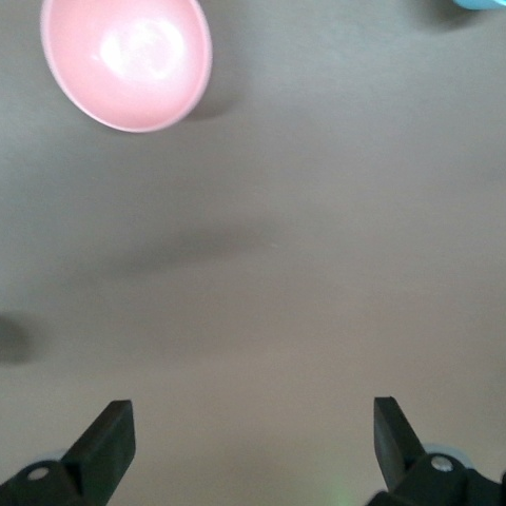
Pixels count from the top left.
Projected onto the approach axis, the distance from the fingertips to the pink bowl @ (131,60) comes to 239 millimetres.
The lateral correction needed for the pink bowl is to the left.
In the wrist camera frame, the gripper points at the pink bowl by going up.
